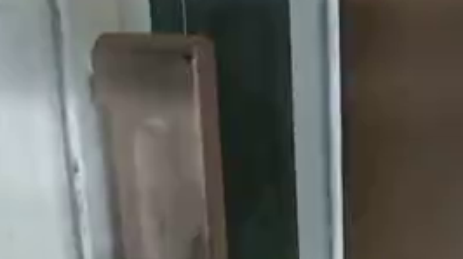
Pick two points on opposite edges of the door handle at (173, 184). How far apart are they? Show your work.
Real span ~ 2.6 cm
Edges: (111, 188), (222, 181)
Apparent span = sqrt((222 - 111)**2 + (188 - 181)**2) = 111 px
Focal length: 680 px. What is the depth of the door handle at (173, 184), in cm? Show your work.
Distance = focal length * real span / apparent span = 680 * 2.6 / 111 = 15.9 cm
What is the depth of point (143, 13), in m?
0.18
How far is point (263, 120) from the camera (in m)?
0.25
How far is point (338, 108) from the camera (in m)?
0.31
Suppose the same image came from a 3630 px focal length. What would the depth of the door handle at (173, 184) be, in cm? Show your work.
Distance = focal length * real span / apparent span = 3630 * 2.6 / 111 = 85.0 cm
